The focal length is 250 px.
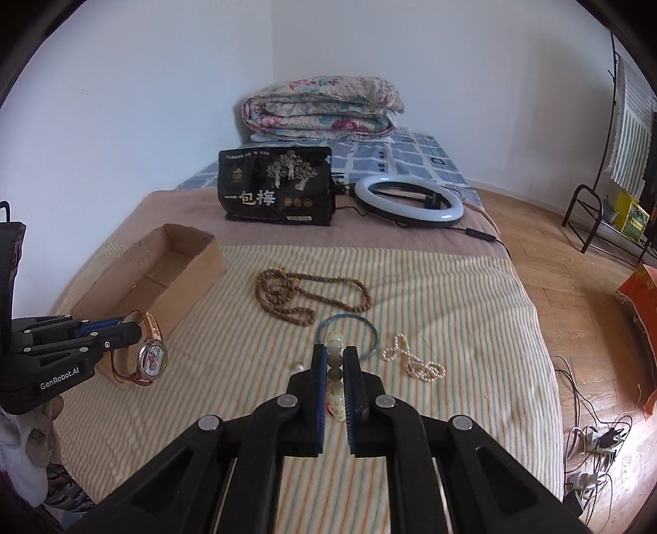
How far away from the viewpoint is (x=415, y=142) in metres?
1.095

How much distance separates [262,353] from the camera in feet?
0.919

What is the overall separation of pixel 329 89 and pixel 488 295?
1027 millimetres

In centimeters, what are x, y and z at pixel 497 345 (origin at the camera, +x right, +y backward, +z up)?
(22.0, -27.3, -7.9)

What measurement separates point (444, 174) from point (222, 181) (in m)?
0.716

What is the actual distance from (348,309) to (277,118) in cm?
107.7

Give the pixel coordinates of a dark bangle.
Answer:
(349, 335)

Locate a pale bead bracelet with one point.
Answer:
(335, 382)

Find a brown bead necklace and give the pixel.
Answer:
[304,294]

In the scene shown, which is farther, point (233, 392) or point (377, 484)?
point (233, 392)

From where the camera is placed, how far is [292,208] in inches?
17.70

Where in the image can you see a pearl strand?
(415, 360)

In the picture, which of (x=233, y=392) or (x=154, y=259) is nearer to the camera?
(x=233, y=392)

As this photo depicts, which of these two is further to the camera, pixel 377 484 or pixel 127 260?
pixel 127 260

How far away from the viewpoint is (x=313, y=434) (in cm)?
6.3

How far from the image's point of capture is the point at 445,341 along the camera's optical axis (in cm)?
28.5

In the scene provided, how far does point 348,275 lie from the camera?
0.369m

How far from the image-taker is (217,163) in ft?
2.965

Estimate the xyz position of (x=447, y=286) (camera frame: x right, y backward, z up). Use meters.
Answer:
(0.174, -0.346, -0.001)

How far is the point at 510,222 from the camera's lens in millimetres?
1159

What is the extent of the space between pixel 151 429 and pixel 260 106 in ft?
4.103
